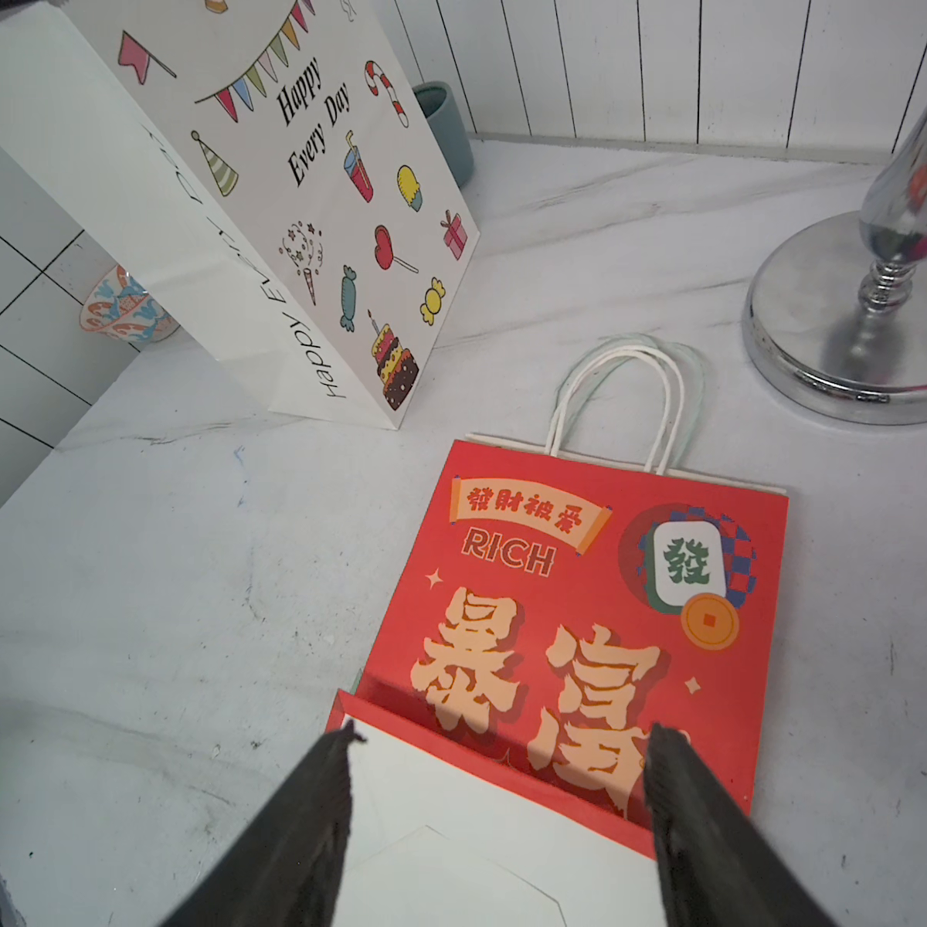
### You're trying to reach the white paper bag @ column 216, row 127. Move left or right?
left

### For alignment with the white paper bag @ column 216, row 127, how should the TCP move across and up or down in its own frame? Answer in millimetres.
left by 142; up by 112

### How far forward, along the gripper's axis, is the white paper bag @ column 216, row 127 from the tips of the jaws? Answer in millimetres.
237

